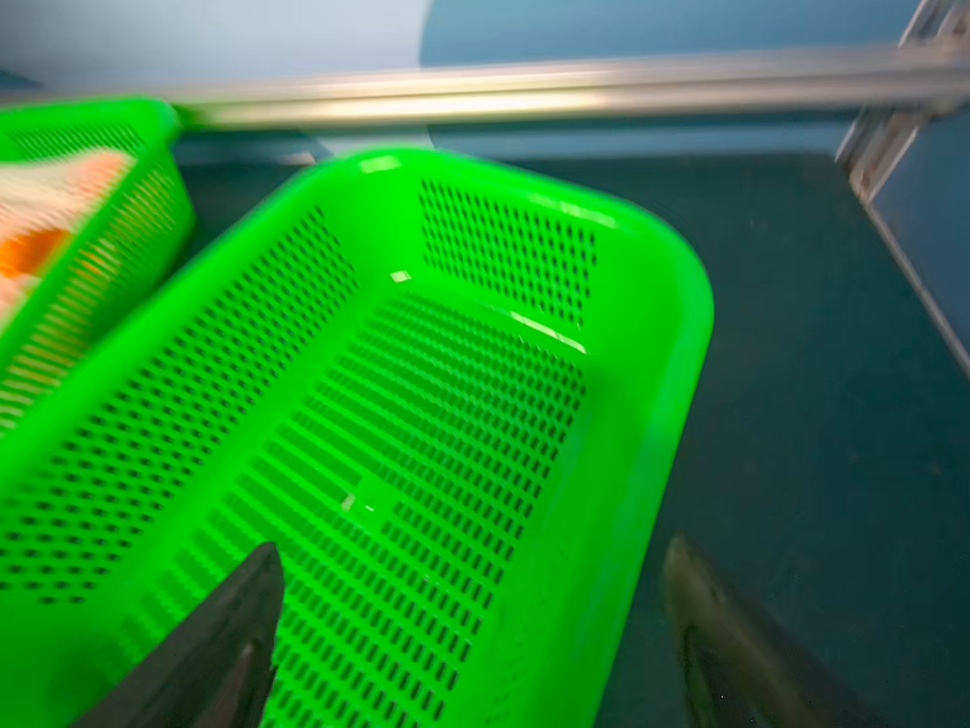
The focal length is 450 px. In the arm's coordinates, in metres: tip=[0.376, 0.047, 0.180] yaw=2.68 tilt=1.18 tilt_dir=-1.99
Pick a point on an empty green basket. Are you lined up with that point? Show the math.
Empty green basket: at (673, 359)
Where the gripper would land if lowered vertically: (498, 666)
Error right in the image ≈ 0.088 m
Error up in the image ≈ 0.099 m
Image right, in the arm's axes = (cos(yaw), sin(yaw)) = (cos(2.68), sin(2.68)) = (-0.895, 0.445)
Image up, in the arm's axes = (-sin(yaw), cos(yaw)) = (-0.445, -0.895)
Move = error right × image right + error up × image up = 0.088 × (-0.895, 0.445) + 0.099 × (-0.445, -0.895) = (-0.123, -0.049) m
Goal = tip + move = (0.376, 0.047) + (-0.123, -0.049) = (0.253, -0.002) m
Length of the move = √((-0.123)² + (-0.049)²) = 0.132 m
Lined up (within 0.02 m)? 0.132 ≥ 0.02, so no
